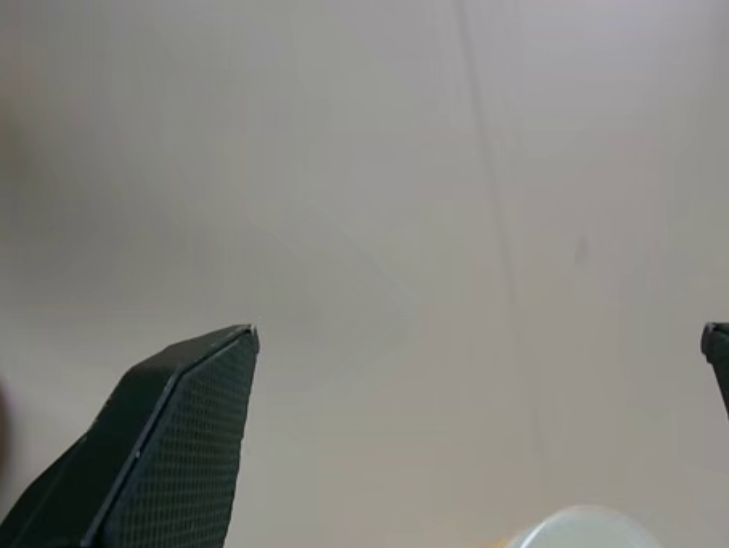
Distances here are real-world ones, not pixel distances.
The point at x=174, y=462 and the point at x=450, y=65 sit about 36.8 centimetres from each other.
The 3D distance between the point at x=522, y=381 and the point at x=487, y=306 comes to 4.3 centimetres.
The distance between the camera and the point at x=487, y=306 comes out to 32.8 centimetres.
